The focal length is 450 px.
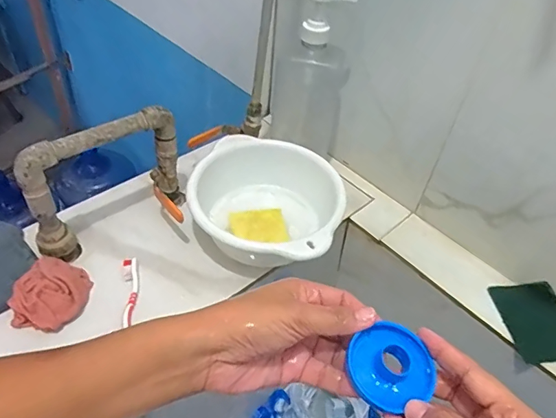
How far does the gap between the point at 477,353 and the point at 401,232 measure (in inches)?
7.22

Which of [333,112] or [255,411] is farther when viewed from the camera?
[255,411]

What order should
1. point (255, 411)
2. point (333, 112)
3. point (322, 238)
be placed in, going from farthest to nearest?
point (255, 411)
point (333, 112)
point (322, 238)

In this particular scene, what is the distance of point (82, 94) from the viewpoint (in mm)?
1742

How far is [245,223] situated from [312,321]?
0.331 metres

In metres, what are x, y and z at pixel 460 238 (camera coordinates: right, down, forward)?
(0.255, 0.042, 0.646)

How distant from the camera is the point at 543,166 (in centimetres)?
52.1

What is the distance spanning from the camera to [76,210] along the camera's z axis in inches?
25.22

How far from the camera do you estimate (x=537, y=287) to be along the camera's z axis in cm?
59.6

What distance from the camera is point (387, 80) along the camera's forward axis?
64.9cm

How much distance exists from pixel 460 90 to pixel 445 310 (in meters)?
0.280

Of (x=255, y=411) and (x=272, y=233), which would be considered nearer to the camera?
(x=272, y=233)

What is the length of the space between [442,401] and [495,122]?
36.5 cm

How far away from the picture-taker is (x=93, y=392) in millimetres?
270

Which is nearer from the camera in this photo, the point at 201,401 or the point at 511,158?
the point at 511,158

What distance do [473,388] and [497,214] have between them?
0.374 meters

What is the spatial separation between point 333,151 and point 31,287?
1.557ft

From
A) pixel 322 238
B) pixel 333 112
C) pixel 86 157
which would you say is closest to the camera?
pixel 322 238

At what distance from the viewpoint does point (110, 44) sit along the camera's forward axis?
1.602 m

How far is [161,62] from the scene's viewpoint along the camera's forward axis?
1726mm

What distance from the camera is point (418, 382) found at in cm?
28.9

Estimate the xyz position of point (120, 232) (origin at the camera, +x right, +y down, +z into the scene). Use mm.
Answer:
(-218, 33, 623)

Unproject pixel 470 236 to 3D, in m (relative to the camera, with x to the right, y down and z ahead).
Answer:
(0.265, 0.038, 0.636)
